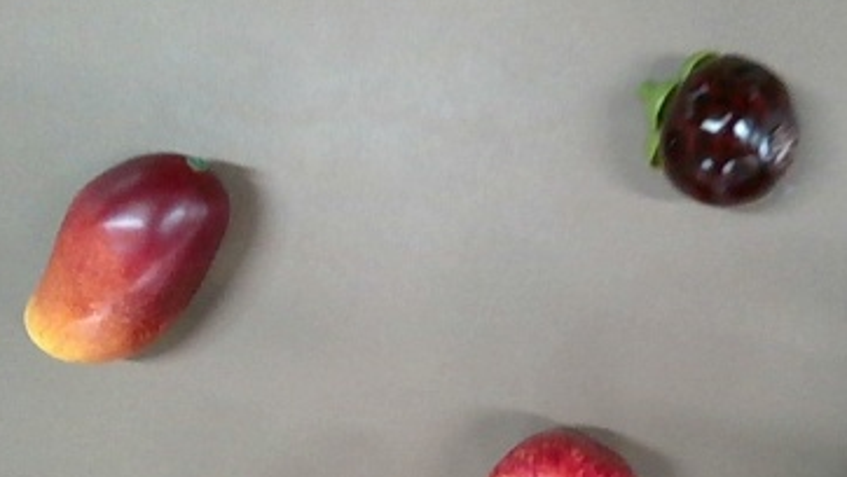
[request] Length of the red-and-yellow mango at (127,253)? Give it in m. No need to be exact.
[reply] 0.11 meters
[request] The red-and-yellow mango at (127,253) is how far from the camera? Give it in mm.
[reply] 402 millimeters
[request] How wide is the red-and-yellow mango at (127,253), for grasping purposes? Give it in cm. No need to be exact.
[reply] 6 centimeters
